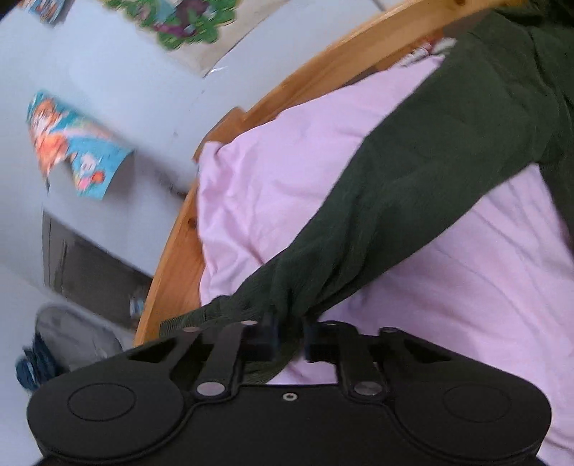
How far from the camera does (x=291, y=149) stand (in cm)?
26.5

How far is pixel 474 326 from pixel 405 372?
144mm

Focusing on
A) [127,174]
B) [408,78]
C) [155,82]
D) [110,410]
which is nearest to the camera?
[110,410]

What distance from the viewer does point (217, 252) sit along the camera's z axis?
26.2 centimetres

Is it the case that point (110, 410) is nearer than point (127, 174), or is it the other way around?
point (110, 410)

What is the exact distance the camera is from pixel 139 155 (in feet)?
1.713

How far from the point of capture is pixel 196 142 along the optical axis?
50.3 cm

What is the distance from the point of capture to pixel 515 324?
15.5 cm

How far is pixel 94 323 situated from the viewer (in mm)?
1135

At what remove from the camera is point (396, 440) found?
3.9 centimetres

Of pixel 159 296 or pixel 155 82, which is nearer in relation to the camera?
pixel 159 296

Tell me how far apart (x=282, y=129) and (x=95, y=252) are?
0.971 m

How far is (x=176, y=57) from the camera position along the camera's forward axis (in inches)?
13.82

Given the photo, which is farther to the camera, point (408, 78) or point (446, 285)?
point (408, 78)

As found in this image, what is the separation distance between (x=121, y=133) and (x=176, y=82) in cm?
18.9

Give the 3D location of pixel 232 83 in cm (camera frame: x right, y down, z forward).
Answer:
(-10.3, -28.9, 40.2)

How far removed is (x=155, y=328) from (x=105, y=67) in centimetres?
49.7

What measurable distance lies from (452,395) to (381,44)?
405mm

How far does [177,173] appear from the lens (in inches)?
22.34

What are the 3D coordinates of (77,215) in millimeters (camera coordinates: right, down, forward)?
(-726, -106, 695)

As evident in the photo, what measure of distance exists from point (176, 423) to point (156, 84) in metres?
0.538

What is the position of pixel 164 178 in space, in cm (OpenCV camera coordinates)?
(-30.2, -16.3, 57.9)

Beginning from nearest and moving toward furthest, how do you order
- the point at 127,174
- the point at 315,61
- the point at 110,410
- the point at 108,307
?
the point at 110,410 < the point at 315,61 < the point at 127,174 < the point at 108,307
